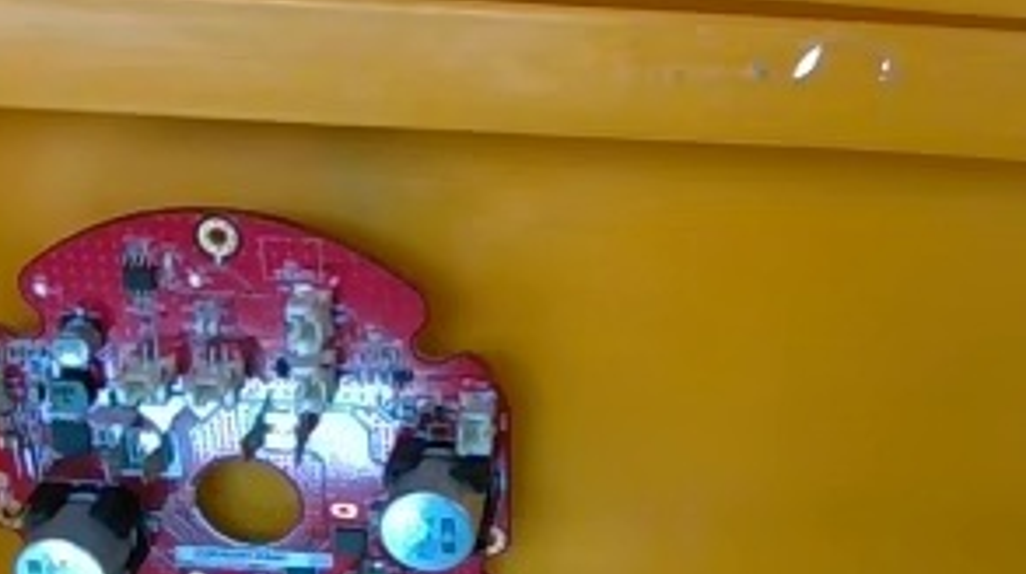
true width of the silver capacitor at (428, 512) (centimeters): 1.6
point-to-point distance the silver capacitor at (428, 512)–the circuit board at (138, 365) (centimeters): 5.4
